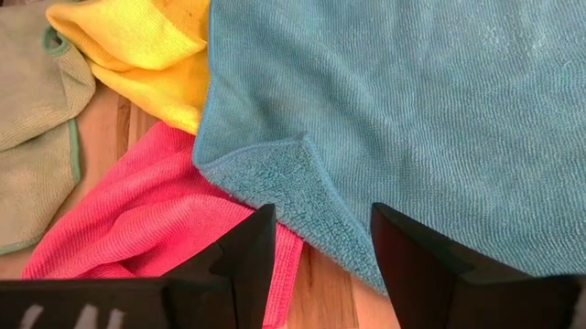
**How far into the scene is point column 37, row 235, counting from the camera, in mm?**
~246 millimeters

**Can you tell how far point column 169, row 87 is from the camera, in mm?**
~245 millimeters

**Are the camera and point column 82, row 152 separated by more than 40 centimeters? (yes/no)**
no

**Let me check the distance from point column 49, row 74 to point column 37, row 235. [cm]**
~14.5 centimeters

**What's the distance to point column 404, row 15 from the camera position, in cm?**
~21.7 centimeters

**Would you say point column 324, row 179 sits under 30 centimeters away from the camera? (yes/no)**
yes

